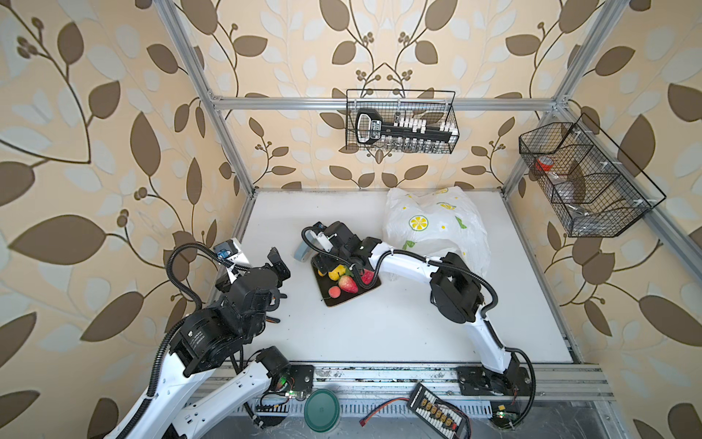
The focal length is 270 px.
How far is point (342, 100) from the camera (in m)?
0.91
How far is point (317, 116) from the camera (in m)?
0.98
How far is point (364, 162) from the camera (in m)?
1.14
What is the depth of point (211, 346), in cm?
39.5
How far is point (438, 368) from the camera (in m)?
0.79
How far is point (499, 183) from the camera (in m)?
1.24
